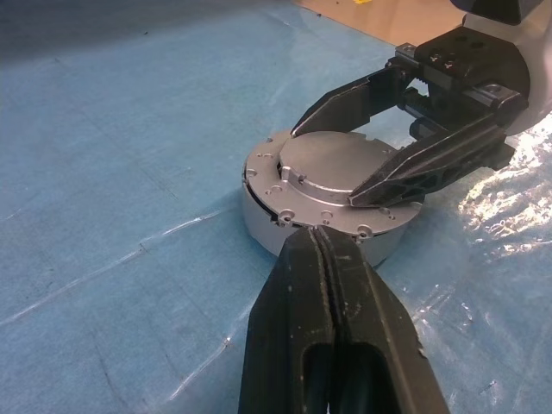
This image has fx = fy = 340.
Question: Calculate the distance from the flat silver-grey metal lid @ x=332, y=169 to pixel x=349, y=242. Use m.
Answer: Best guess: 0.087 meters.

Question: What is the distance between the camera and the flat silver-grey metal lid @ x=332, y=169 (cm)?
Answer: Maybe 16.3 centimeters.

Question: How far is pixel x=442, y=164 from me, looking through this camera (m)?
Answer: 0.140 meters, roughly.

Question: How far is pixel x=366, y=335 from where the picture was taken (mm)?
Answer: The camera is 59 millimeters from pixel x=366, y=335.

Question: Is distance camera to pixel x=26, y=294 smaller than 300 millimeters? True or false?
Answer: true

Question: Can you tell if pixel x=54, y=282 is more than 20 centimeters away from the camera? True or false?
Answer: false

